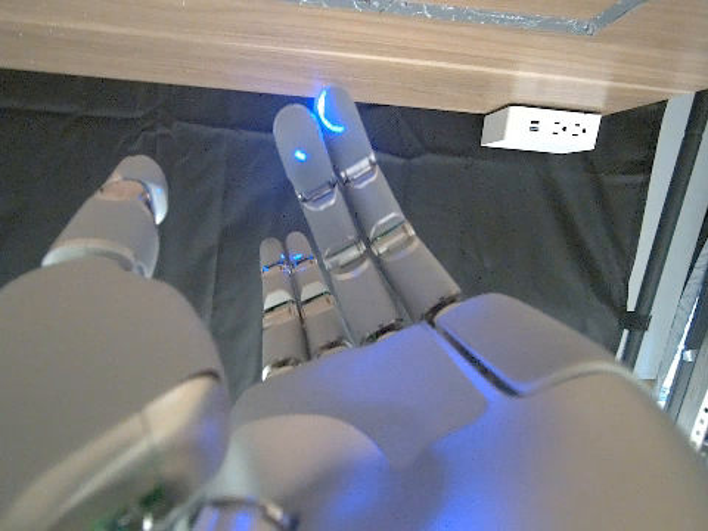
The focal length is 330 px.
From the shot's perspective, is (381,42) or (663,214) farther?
(663,214)

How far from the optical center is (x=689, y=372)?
1.500 metres

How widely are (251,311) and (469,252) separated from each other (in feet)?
1.227

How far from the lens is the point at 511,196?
1.888 ft

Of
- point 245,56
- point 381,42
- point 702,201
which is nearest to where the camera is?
point 381,42

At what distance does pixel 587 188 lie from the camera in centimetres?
56.7

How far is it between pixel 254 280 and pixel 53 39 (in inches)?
13.94

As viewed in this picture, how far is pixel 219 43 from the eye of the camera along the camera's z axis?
0.332 meters

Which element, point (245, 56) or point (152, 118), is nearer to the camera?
point (245, 56)

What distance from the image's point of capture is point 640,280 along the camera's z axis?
21.89 inches

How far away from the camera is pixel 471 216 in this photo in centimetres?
57.1

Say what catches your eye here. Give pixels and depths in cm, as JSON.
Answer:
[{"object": "power strip", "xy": [542, 129], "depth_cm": 49.8}]

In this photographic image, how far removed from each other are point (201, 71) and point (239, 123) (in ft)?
0.284

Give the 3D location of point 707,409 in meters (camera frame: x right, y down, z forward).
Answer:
(1.409, 0.535, 1.466)

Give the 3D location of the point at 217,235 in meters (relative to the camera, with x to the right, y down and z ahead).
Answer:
(-0.219, -0.044, 0.508)

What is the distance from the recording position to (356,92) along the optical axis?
18.40 inches

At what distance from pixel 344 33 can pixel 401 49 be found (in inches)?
2.41

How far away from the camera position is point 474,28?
29.2 centimetres
